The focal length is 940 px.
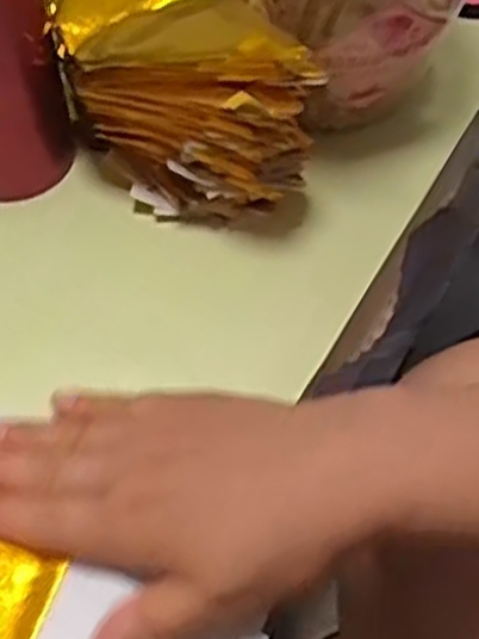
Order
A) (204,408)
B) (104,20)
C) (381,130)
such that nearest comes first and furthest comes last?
1. (204,408)
2. (104,20)
3. (381,130)

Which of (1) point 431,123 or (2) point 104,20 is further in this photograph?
(1) point 431,123

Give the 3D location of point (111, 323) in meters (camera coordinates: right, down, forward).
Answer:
(-0.065, 0.002, 0.476)

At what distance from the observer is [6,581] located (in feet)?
1.235

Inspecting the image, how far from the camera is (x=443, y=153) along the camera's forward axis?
1.783ft

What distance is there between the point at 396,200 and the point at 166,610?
0.269 meters

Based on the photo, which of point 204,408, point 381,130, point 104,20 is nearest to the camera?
point 204,408

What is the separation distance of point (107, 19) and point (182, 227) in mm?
110

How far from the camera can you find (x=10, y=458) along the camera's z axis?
39.4 cm

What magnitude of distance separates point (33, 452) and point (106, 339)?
0.095 metres

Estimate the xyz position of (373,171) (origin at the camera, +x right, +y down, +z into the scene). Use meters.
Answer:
(0.073, -0.081, 0.520)

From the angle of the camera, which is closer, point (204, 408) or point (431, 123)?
point (204, 408)

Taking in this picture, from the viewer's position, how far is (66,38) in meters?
0.450

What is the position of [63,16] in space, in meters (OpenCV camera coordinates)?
(-0.086, -0.149, 0.451)

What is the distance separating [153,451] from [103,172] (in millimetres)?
184

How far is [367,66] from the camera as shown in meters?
0.471

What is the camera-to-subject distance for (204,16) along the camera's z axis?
0.453 metres

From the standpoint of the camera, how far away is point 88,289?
47.7 cm

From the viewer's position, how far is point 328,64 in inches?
18.20

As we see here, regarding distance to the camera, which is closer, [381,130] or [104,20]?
[104,20]

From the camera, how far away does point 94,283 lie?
47.7cm

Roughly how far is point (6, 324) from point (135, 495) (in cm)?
15.6

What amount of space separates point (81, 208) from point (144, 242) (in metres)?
0.038
